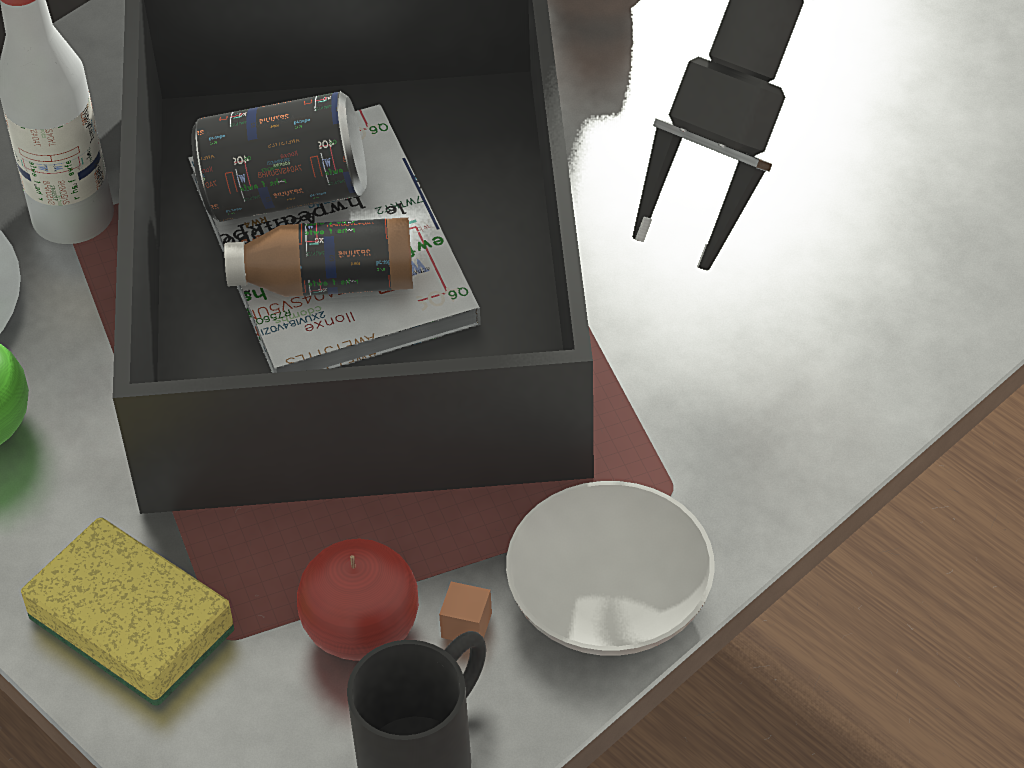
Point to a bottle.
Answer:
(325, 258)

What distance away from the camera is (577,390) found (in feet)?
5.290

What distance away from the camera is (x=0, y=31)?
6.861 ft

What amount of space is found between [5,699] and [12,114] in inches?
30.53

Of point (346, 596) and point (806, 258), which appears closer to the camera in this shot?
point (346, 596)

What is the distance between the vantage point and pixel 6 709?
7.666 feet

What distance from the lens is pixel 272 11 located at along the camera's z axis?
73.41 inches

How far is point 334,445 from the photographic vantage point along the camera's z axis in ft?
5.368

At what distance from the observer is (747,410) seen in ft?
5.633

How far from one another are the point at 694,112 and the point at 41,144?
0.457 m

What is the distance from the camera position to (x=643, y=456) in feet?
5.557

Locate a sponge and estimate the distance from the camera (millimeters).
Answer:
[128,610], 1588 millimeters

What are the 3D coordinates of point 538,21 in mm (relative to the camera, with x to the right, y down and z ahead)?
(19, -255, 1793)

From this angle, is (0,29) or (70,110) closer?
(70,110)

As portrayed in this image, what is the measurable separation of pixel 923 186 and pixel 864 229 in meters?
0.062

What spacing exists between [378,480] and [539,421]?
117 mm

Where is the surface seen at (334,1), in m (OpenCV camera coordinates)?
(-0.130, -0.280, 1.862)

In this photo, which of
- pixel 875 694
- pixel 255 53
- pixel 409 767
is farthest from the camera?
pixel 875 694

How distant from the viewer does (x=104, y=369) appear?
175.7cm
